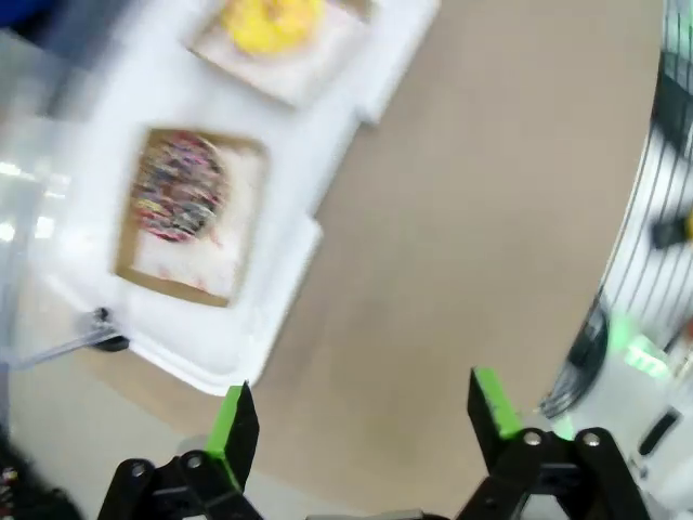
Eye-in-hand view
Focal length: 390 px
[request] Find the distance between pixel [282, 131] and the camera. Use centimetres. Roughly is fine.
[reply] 33
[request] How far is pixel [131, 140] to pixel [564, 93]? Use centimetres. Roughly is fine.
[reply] 42
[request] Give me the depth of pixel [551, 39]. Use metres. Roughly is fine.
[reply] 0.30
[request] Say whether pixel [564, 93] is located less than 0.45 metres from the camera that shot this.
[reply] Yes
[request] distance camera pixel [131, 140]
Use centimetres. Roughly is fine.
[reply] 34
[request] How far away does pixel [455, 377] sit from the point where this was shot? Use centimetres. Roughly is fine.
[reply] 33
